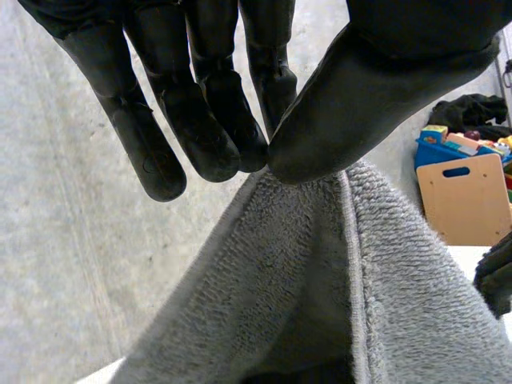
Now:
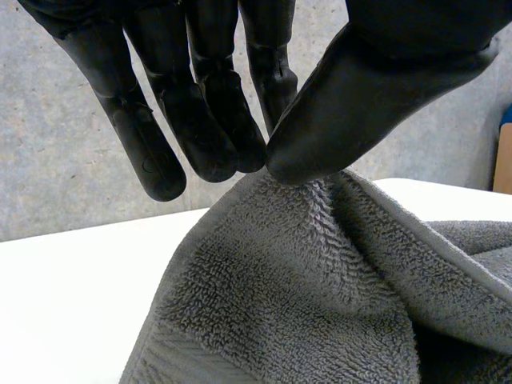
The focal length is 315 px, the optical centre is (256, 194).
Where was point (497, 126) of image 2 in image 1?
[413, 169]
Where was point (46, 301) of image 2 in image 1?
out of view
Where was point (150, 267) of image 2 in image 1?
out of view
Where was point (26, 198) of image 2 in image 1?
out of view
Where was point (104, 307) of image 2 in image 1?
out of view
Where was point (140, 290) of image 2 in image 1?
out of view
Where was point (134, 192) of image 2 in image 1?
[40, 363]
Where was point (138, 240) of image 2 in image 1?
out of view
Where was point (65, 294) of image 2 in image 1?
out of view
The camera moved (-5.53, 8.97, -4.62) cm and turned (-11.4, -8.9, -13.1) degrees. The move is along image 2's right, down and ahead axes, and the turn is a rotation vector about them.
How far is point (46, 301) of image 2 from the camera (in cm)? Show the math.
Same point in image 1: out of view, so can't triangulate
Depth by eye ≈ 35.6 cm
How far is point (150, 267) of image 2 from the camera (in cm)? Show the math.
Same point in image 1: out of view, so can't triangulate
Depth by eye ≈ 42.8 cm
